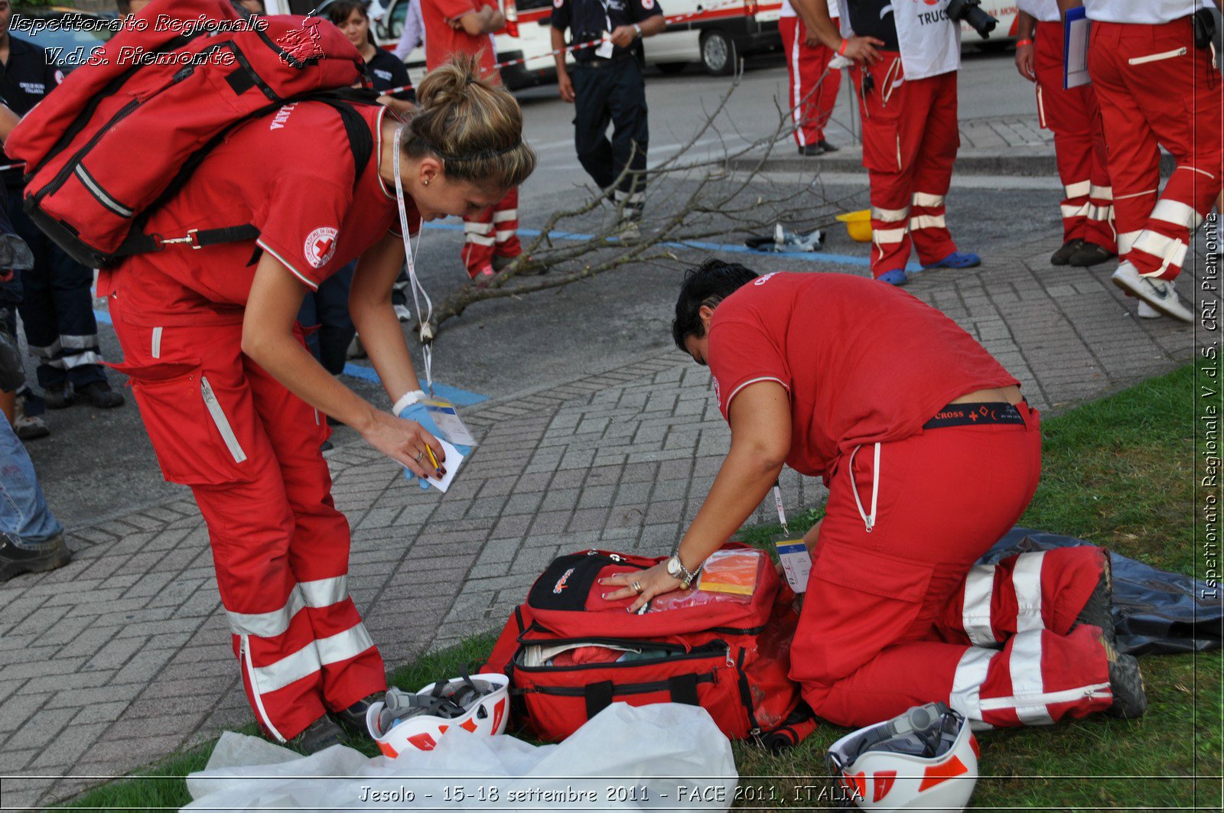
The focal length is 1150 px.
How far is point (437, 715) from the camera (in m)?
2.797
